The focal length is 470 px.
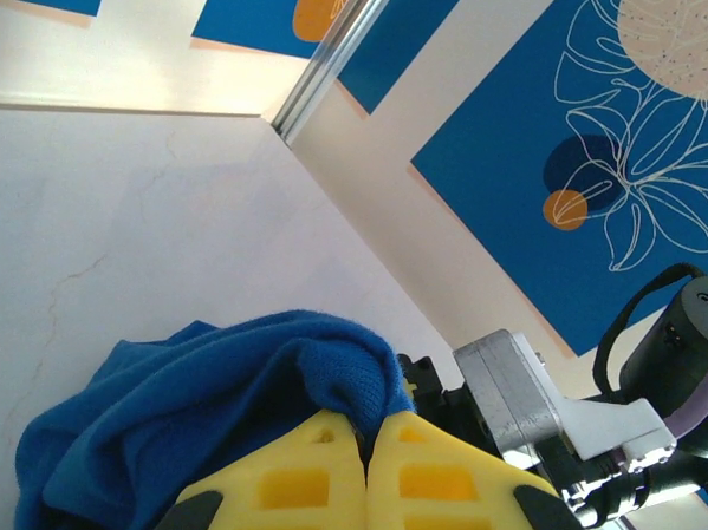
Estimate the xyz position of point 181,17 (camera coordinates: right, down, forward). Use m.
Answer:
(-0.214, -0.307, 0.574)

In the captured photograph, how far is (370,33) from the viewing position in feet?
2.56

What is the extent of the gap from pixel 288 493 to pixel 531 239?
69.9 cm

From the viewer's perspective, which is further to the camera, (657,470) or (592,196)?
(592,196)

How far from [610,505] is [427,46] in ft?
2.27

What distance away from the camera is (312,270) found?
2.169 ft

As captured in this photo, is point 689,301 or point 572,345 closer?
point 689,301

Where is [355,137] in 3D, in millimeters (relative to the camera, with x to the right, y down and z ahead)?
(2, -230, 839)

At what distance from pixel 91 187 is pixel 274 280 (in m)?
0.23

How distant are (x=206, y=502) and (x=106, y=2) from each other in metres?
0.59

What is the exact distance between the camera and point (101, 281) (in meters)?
0.46

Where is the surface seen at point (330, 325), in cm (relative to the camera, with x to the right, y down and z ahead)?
(-0.5, 1.3, 10.2)

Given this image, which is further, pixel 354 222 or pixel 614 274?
pixel 354 222

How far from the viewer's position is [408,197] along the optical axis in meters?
0.81

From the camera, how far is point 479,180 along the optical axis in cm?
73.3

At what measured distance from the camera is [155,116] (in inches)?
26.21

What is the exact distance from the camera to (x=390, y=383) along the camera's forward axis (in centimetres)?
9.2

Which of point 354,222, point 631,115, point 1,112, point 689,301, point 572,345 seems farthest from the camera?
point 354,222

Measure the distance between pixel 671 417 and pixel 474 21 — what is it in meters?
0.66

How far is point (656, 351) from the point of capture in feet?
0.66

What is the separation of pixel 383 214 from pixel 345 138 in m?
0.15

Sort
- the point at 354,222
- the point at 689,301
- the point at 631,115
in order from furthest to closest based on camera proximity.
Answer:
the point at 354,222, the point at 631,115, the point at 689,301

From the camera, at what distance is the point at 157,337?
0.46m
